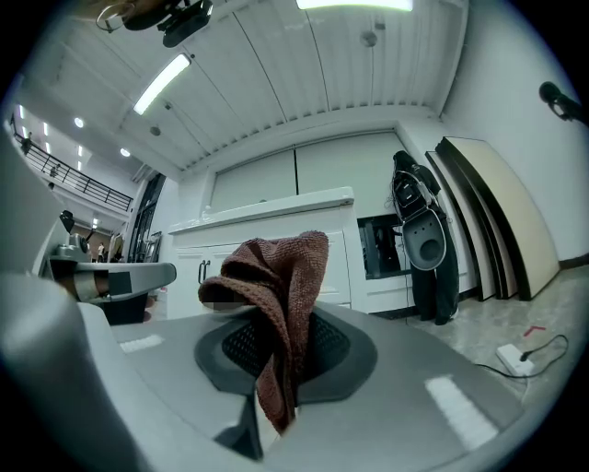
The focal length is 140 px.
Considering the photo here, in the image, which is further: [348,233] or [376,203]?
[376,203]

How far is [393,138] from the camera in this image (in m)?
1.700

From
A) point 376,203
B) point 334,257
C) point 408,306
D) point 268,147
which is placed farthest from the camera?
point 268,147

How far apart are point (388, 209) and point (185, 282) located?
6.705 ft

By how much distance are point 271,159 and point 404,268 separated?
2.597 m

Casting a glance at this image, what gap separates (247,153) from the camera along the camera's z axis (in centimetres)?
238.3

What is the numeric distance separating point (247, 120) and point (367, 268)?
2944 millimetres

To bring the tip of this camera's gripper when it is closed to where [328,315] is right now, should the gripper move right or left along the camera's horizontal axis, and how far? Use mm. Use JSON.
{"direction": "right", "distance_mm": 29}

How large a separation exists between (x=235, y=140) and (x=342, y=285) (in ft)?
10.056

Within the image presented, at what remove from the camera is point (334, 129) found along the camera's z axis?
189.6cm

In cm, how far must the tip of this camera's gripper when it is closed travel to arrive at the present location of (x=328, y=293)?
33.8

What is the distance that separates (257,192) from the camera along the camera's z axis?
7.186 ft

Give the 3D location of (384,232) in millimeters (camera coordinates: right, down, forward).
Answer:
(1131, 17, 1549)

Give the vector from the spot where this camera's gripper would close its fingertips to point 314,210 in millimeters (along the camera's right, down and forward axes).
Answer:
(81, -127, 379)

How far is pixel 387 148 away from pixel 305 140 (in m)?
1.351

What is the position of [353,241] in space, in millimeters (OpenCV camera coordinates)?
(190, 30, 416)

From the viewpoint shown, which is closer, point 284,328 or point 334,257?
point 284,328

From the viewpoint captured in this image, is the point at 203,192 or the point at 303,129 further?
the point at 203,192

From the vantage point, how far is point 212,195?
2541 mm

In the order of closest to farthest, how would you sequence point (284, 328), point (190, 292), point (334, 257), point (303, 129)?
1. point (284, 328)
2. point (334, 257)
3. point (190, 292)
4. point (303, 129)

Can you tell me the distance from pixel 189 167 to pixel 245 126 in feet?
6.245

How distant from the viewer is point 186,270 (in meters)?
0.592

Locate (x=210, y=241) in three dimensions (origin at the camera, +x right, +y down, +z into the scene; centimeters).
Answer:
(-38.8, 4.9, 58.9)

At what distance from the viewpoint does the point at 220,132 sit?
211.3cm

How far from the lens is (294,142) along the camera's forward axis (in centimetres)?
217.5

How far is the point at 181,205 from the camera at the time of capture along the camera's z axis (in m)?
2.541

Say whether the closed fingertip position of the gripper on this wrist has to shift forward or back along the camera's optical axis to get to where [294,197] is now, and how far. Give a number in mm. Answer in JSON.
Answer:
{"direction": "forward", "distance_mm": 374}
